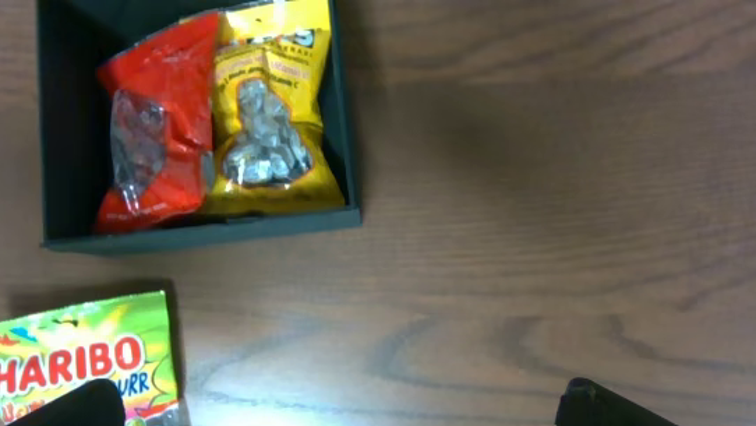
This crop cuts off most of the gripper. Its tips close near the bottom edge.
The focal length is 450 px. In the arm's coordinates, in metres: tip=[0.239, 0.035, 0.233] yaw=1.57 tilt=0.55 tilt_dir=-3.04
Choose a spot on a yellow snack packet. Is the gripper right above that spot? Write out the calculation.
Yellow snack packet: at (274, 172)
Spot straight below the gripper: (358, 336)
Gap right in the picture ~ -0.056 m
Gap up in the picture ~ 0.113 m
Picture right, in the arm's axes = (cos(yaw), sin(yaw)) = (cos(1.57), sin(1.57)) = (0.001, 1.000)
Picture up, in the arm's axes = (-sin(yaw), cos(yaw)) = (-1.000, 0.001)
Move = gap right * picture right + gap up * picture up = -0.056 * (0.001, 1.000) + 0.113 * (-1.000, 0.001) = (-0.113, -0.056) m
Goal = tip + move = (0.239, 0.035) + (-0.113, -0.056) = (0.126, -0.021) m
Length of the move = sqrt((-0.113)**2 + (-0.056)**2) = 0.126 m
Lined up (within 0.02 m)? 0.126 >= 0.02, so no
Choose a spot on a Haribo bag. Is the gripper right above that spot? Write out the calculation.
Haribo bag: at (38, 354)
Spot straight below the gripper: (358, 336)
Gap right in the picture ~ -0.225 m
Gap up in the picture ~ -0.011 m
Picture right, in the arm's axes = (cos(yaw), sin(yaw)) = (cos(1.57), sin(1.57)) = (0.001, 1.000)
Picture up, in the arm's axes = (-sin(yaw), cos(yaw)) = (-1.000, 0.001)
Move = gap right * picture right + gap up * picture up = -0.225 * (0.001, 1.000) + (-0.011) * (-1.000, 0.001) = (0.011, -0.225) m
Goal = tip + move = (0.239, 0.035) + (0.011, -0.225) = (0.250, -0.190) m
Length of the move = sqrt(0.011**2 + (-0.225)**2) = 0.225 m
Lined up (within 0.02 m)? 0.225 >= 0.02, so no
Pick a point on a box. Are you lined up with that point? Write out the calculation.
Box: at (87, 28)
Spot straight below the gripper: (358, 336)
Gap right in the picture ~ -0.203 m
Gap up in the picture ~ 0.231 m
Picture right, in the arm's axes = (cos(yaw), sin(yaw)) = (cos(1.57), sin(1.57)) = (0.001, 1.000)
Picture up, in the arm's axes = (-sin(yaw), cos(yaw)) = (-1.000, 0.001)
Move = gap right * picture right + gap up * picture up = -0.203 * (0.001, 1.000) + 0.231 * (-1.000, 0.001) = (-0.231, -0.203) m
Goal = tip + move = (0.239, 0.035) + (-0.231, -0.203) = (0.008, -0.168) m
Length of the move = sqrt((-0.231)**2 + (-0.203)**2) = 0.308 m
Lined up (within 0.02 m)? 0.308 >= 0.02, so no
